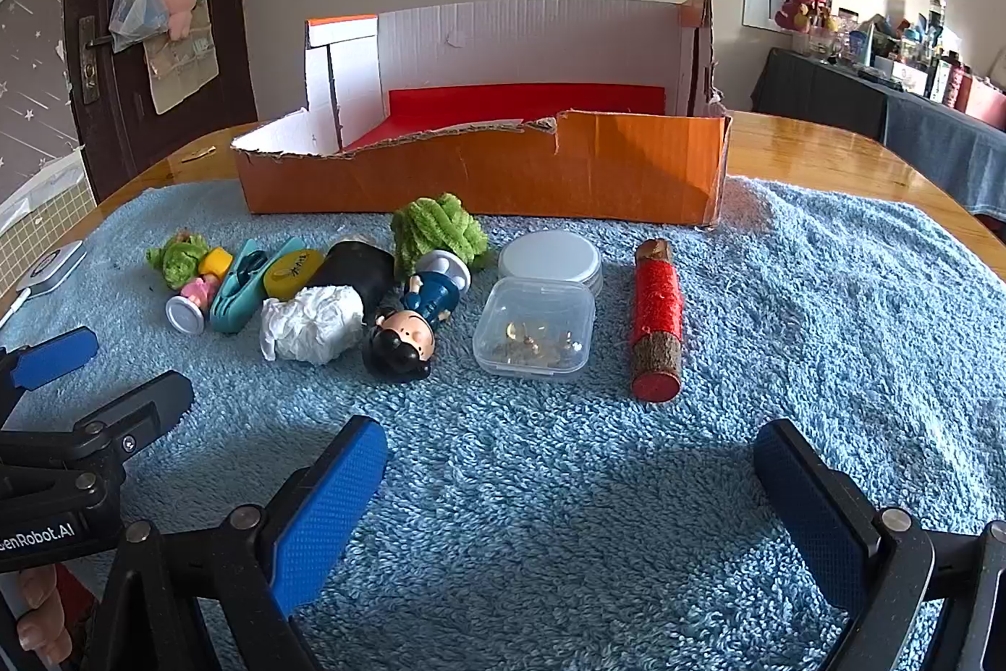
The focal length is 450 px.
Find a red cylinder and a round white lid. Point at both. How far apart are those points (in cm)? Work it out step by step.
Red cylinder: at (654, 320), depth ≈ 13.1 cm
Round white lid: at (548, 263), depth ≈ 16.0 cm
Gap across the image ≈ 3.8 cm
Depth gap = 16.0 - 13.1 = 2.9 cm
Straight-line distance = √(gap across the image² + depth gap²) = √(3.8² + 2.9²) = 4.8 cm
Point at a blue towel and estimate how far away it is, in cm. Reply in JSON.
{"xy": [862, 342], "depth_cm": 13.9}
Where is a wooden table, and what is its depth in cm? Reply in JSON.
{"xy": [824, 146], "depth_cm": 37.0}
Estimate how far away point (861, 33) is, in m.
0.872
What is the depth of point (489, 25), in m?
0.332
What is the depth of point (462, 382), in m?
0.128
